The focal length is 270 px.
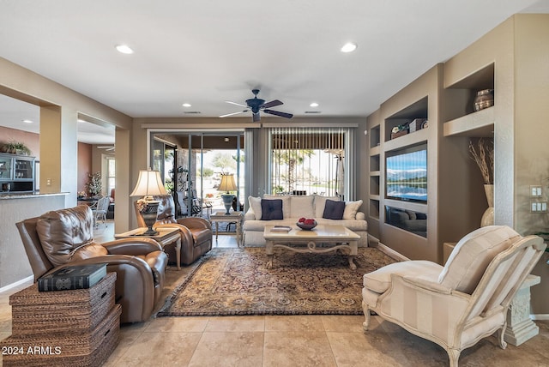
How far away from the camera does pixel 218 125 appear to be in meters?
6.17

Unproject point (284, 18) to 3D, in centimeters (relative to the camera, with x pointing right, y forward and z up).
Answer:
(9, 237, 147)

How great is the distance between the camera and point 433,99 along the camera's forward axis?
343 cm

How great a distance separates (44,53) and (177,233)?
2580mm

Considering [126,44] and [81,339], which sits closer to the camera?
[81,339]

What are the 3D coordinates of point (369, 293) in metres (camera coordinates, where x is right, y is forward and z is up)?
(0.80, 2.23, -0.92)

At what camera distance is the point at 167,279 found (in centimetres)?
338

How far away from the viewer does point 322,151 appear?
21.1 ft

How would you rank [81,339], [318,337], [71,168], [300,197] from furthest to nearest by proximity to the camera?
[300,197] → [71,168] → [318,337] → [81,339]

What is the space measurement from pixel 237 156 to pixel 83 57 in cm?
371

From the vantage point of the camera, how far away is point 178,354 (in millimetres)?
1937

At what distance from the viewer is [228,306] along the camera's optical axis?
2.65 metres

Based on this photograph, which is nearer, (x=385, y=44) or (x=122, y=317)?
(x=122, y=317)

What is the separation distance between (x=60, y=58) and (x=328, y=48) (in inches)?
123

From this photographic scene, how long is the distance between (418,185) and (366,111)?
2.44 metres

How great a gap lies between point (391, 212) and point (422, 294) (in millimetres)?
3148

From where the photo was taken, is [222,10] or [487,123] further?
[487,123]

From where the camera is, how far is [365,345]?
2.04 m

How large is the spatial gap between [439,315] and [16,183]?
9.64 m

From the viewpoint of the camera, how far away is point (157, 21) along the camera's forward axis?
2422 millimetres

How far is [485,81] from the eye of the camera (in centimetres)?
307

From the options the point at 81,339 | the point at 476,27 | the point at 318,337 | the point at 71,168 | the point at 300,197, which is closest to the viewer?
the point at 81,339

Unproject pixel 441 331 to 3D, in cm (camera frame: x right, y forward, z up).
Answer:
(111, 177, -99)
